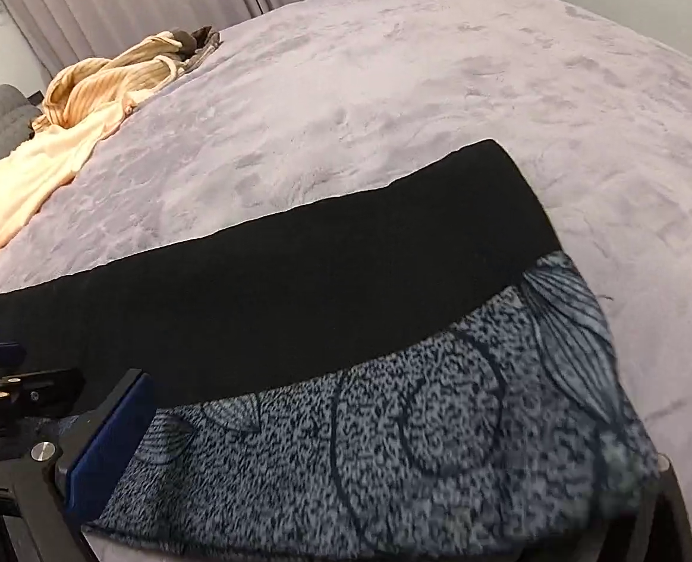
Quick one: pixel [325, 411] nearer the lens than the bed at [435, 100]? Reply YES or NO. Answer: YES
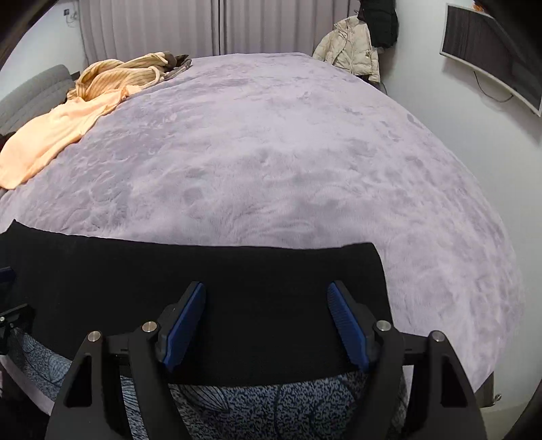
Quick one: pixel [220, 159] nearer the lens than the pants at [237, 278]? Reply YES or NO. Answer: NO
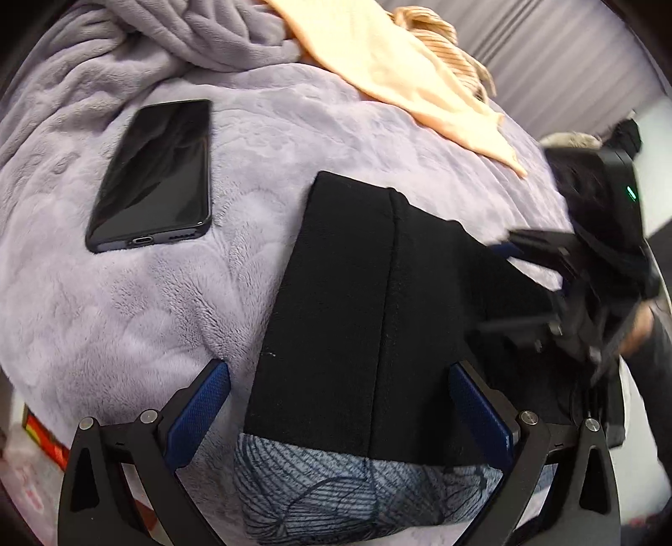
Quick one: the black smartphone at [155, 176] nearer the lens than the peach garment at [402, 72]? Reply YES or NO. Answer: YES
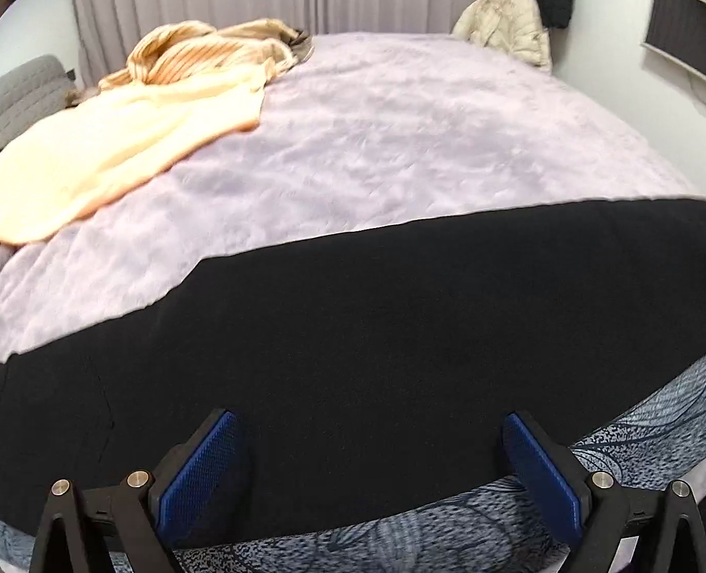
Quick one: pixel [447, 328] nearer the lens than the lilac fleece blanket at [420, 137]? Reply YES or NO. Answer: YES
